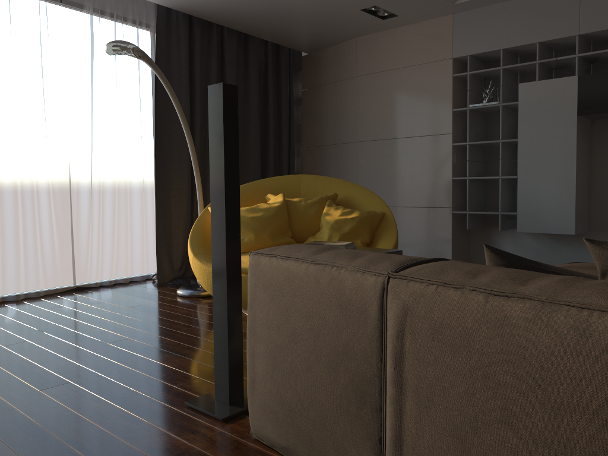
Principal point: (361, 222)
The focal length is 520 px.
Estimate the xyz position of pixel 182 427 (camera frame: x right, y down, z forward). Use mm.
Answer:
(-652, 745, 1903)

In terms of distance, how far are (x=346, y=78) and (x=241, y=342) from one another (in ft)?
13.8

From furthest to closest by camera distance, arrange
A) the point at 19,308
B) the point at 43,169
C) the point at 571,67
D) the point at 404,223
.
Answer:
1. the point at 404,223
2. the point at 571,67
3. the point at 43,169
4. the point at 19,308

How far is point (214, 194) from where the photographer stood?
2046mm

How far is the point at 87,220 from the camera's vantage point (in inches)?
180

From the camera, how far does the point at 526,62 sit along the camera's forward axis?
14.6ft

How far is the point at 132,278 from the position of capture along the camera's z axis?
16.4 feet

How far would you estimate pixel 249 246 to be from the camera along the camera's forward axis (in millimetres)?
3687

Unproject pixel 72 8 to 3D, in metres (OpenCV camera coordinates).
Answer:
(-2.45, -1.82, 4.44)

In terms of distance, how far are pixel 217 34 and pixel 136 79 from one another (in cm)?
98

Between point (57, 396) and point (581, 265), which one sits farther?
point (581, 265)

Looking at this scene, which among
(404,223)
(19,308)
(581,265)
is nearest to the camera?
(581,265)

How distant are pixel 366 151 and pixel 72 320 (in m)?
3.20

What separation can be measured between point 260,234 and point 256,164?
2218mm

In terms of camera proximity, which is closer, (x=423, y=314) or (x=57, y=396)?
(x=423, y=314)

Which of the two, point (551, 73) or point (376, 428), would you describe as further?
point (551, 73)

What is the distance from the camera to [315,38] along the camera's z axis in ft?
18.4

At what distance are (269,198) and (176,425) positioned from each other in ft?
7.98

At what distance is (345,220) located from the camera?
3.79 m

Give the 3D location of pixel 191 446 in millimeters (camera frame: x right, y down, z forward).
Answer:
(-573, 753, 1760)

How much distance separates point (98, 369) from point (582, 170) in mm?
3804

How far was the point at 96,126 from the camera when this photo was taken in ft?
15.3

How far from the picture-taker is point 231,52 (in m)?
5.40
